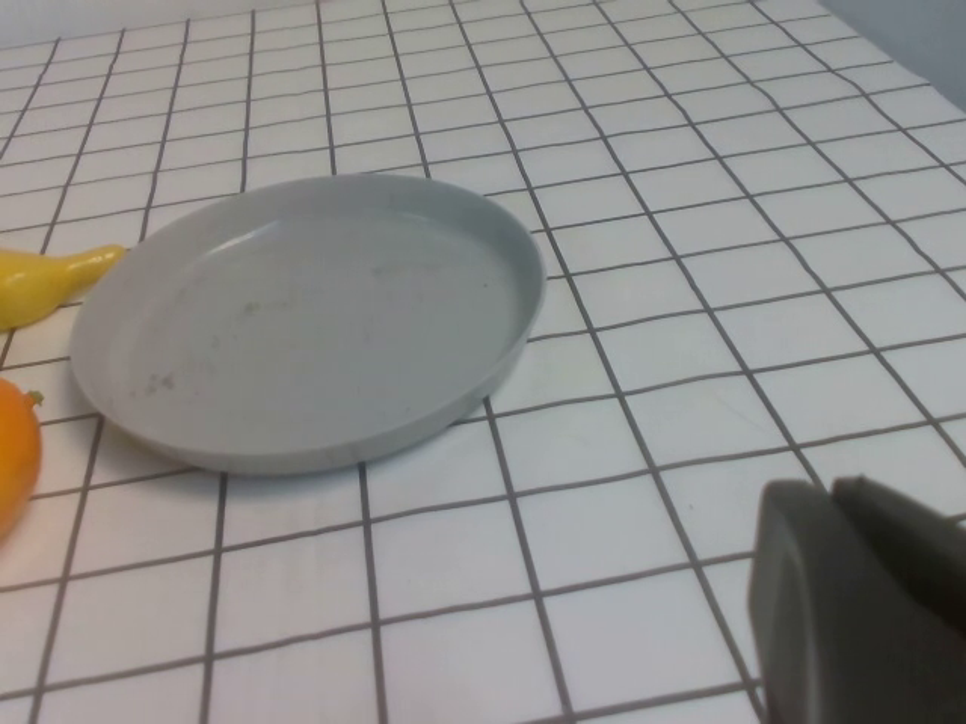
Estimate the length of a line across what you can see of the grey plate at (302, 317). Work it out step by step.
Physical size ≈ 19.4 cm
Edges: (78, 388), (542, 264)
Apparent size = √((542 − 78)² + (388 − 264)²) = 480 px
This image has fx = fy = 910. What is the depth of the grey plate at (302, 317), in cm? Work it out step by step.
Depth = focal length × physical size / apparent size = 910 × 19.4 / 480 = 36.8 cm
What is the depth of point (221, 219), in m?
0.449
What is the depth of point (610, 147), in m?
0.525
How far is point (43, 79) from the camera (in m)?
0.675
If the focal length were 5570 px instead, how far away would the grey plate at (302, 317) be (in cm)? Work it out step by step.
Depth = focal length × physical size / apparent size = 5570 × 19.4 / 480 = 225.1 cm
